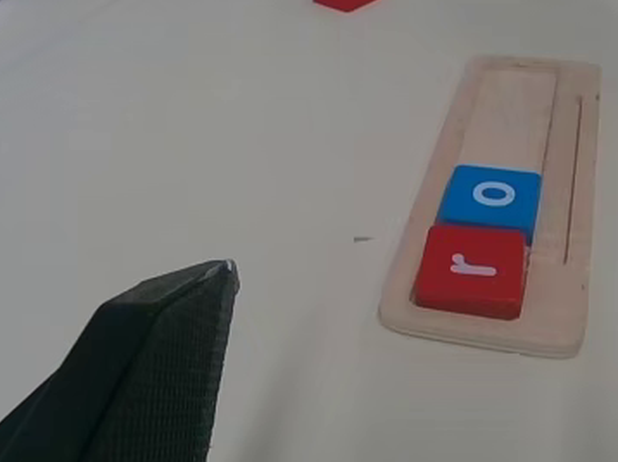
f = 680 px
Which side of the image should the blue block located at <487, 197> move toward to become horizontally centred?
=> left
Is the red block located at <472, 266> skinnier than 5.1 centimeters?
=> Yes
